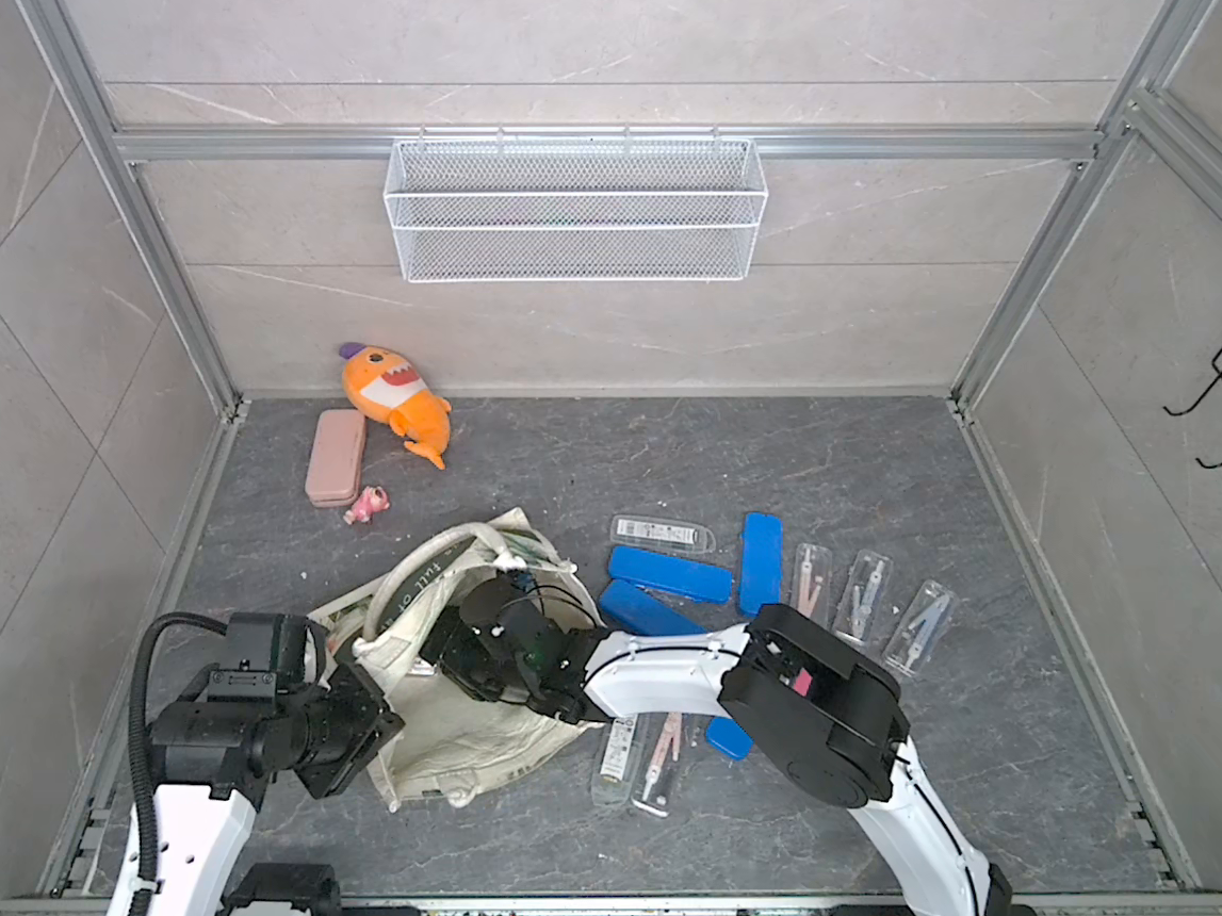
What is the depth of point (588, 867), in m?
0.804
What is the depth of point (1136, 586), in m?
0.945
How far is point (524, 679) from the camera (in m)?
0.743
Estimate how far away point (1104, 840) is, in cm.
82.1
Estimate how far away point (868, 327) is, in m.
1.178
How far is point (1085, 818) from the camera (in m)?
0.834
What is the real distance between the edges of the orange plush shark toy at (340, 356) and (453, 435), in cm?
21.2
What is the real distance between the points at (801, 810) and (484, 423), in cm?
68.0
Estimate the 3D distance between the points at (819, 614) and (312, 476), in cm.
71.0
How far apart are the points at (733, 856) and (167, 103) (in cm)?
105.6
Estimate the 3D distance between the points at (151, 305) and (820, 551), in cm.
97.2
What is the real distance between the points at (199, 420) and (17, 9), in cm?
57.2
